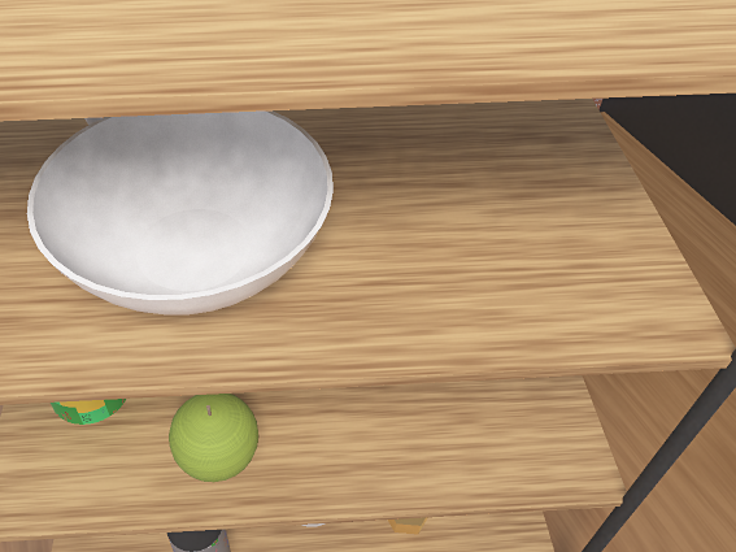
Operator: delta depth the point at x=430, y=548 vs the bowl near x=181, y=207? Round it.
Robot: 0.23 metres
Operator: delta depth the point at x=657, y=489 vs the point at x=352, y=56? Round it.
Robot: 0.48 metres
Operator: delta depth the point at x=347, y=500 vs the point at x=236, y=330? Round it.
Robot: 0.12 metres
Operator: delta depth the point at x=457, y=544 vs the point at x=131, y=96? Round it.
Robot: 0.44 metres
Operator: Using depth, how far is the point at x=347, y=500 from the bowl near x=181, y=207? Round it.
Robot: 0.24 metres
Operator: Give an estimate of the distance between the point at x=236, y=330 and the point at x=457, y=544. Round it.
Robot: 0.39 metres
